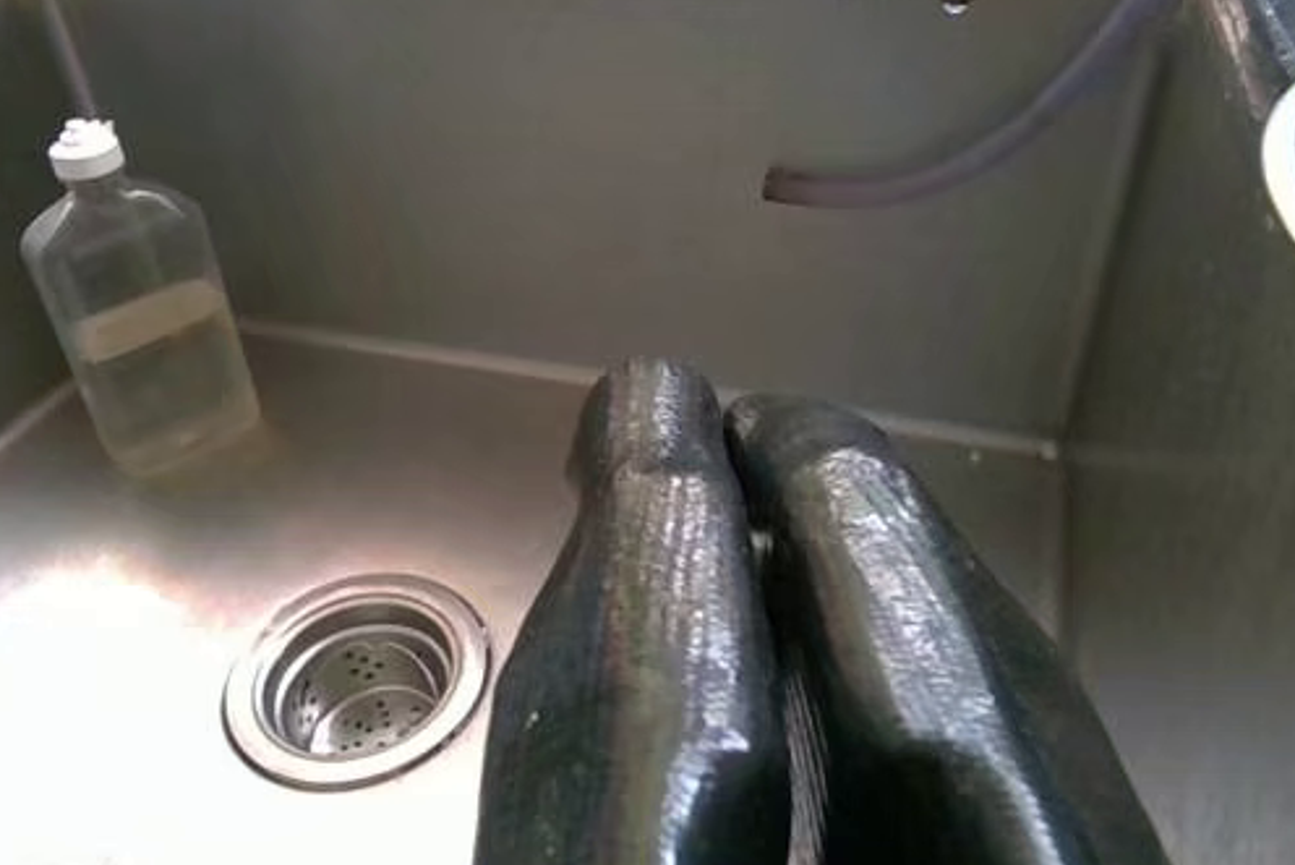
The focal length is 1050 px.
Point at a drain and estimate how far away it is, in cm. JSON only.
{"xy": [364, 678], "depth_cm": 44.2}
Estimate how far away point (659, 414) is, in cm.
8.0
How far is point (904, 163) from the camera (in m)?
0.432
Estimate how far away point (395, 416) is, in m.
0.565
